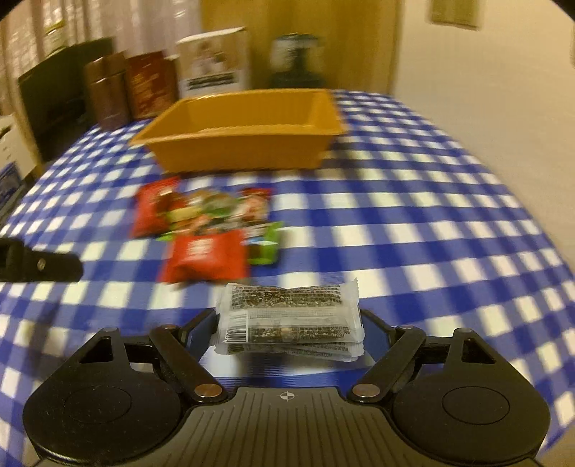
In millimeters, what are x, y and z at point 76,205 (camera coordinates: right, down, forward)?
(-312, -64, 305)

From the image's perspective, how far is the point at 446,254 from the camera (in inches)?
9.17

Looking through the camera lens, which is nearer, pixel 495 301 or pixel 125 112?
pixel 495 301

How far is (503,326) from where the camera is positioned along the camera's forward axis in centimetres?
17.2

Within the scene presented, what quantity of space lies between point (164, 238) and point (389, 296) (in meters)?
0.219

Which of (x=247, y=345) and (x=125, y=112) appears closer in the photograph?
(x=247, y=345)

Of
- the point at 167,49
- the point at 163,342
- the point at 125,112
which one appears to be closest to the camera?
the point at 163,342

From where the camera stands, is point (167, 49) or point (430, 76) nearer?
point (430, 76)

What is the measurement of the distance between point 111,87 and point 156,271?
0.539 metres

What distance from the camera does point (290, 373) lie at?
0.163 meters

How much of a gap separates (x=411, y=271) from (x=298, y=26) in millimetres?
640

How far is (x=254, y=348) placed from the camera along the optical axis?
0.411 feet

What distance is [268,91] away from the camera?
0.414 meters

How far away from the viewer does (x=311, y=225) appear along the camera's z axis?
263 millimetres

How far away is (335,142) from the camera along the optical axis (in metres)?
0.402

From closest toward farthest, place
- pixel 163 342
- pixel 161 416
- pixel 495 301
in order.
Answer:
pixel 161 416 → pixel 163 342 → pixel 495 301

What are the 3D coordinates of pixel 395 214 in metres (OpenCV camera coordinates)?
(0.118, -0.037, 0.276)

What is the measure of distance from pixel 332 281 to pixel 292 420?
0.565 ft

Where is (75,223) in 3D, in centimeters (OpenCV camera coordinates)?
(-28.2, -3.3, 27.5)

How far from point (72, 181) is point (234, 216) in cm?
35.8

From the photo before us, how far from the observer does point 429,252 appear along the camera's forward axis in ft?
0.773

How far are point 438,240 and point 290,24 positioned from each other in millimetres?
615

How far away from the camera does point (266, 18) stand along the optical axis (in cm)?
47.4
